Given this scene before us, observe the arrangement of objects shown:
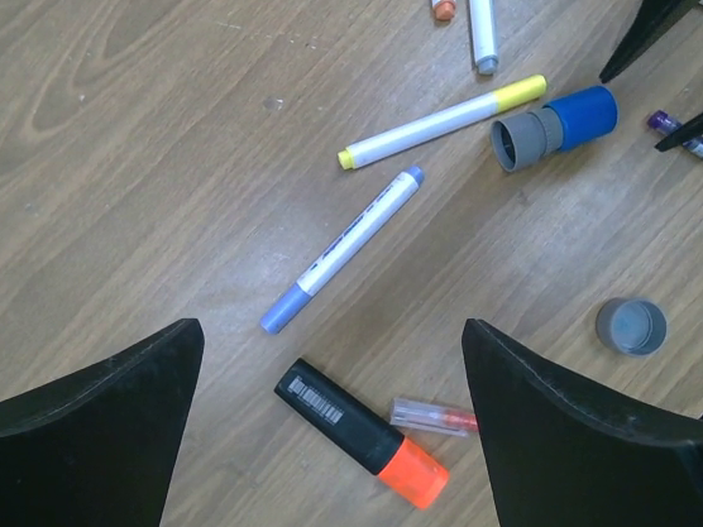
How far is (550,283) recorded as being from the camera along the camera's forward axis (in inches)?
11.18

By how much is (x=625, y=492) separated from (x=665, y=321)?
9.73 inches

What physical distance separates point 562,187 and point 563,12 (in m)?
0.10

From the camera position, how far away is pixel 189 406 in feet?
0.46

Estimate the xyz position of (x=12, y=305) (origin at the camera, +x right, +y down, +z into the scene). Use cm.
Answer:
(-19.5, 2.4, 28.2)

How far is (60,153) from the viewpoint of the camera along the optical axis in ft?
0.93

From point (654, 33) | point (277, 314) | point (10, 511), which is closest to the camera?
point (10, 511)

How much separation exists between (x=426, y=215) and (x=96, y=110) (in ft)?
0.65

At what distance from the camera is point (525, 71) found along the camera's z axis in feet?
0.94

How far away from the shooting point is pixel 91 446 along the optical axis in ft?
0.29

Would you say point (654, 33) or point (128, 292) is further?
point (128, 292)

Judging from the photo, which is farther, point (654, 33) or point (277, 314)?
point (277, 314)

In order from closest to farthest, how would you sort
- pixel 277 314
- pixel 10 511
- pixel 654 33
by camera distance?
1. pixel 10 511
2. pixel 654 33
3. pixel 277 314

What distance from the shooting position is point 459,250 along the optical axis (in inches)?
11.18

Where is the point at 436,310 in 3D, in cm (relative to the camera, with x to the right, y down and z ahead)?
(4.9, 2.7, 28.3)

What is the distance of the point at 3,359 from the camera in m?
0.28

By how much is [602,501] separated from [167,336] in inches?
4.01

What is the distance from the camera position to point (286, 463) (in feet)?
0.92

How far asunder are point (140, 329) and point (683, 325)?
1.028 feet

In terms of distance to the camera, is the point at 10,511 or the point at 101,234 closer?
the point at 10,511

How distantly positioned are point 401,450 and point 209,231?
162 millimetres

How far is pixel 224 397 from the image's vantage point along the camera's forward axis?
28.2 centimetres

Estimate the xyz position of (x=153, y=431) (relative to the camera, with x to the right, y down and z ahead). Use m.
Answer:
(-0.046, 0.039, 0.114)
